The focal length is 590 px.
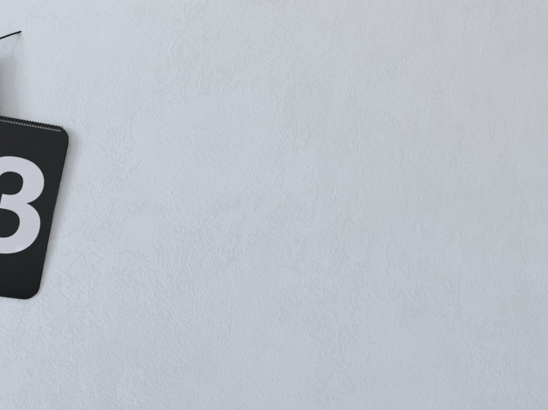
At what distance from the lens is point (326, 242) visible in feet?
3.68

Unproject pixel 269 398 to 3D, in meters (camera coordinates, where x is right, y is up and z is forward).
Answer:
(-0.01, -0.34, 1.05)

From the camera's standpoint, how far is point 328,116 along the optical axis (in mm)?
1166

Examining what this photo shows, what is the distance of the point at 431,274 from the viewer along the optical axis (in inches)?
45.2

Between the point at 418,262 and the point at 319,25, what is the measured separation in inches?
20.2

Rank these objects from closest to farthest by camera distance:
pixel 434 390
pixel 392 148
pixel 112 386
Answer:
1. pixel 112 386
2. pixel 434 390
3. pixel 392 148

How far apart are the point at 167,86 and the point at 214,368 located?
1.72 feet

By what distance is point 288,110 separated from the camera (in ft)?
3.78

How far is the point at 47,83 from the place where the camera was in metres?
1.08

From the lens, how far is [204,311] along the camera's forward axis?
1.06 meters

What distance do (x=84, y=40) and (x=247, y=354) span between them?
64 cm

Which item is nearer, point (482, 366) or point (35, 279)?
point (35, 279)

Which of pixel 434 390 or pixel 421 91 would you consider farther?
pixel 421 91

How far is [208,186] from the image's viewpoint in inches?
43.2

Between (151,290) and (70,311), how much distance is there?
0.14 m

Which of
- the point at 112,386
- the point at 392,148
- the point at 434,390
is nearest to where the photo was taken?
the point at 112,386

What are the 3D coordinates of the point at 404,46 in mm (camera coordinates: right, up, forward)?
(269, 327, 1224)

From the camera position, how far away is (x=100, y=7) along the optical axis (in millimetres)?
1119

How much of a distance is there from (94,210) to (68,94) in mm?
216

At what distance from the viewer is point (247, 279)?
1.08 meters

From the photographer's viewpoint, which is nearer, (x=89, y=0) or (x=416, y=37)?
(x=89, y=0)

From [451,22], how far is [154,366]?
3.00 feet

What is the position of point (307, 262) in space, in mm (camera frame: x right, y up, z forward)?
(63, -107, 1106)
